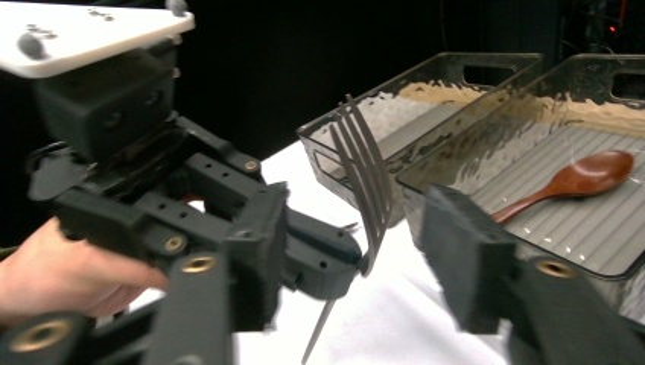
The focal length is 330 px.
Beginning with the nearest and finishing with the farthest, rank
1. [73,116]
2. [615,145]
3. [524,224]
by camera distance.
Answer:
[73,116], [524,224], [615,145]

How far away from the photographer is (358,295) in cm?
27.9

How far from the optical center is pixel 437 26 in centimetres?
135.4

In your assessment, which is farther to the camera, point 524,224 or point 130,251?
point 524,224

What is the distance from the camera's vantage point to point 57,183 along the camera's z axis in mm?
138

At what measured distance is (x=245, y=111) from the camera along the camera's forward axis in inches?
42.68

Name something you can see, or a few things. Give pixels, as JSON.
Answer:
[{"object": "fork", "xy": [365, 175]}]

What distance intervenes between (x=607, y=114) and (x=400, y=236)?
25.4 centimetres

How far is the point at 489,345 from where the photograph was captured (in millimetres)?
213

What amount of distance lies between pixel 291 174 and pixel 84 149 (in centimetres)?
35.8

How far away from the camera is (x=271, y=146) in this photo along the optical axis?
1174 millimetres

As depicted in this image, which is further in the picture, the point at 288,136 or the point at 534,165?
the point at 288,136

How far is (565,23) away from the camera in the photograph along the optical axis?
1.21m

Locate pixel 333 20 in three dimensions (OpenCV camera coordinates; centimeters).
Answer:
(4.1, -56.6, 115.0)

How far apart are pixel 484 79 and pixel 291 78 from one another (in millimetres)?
809

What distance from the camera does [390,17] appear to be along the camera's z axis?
50.00 inches

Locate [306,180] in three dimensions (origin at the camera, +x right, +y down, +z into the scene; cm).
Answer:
(-2.2, -0.3, 46.3)

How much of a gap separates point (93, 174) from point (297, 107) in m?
1.07
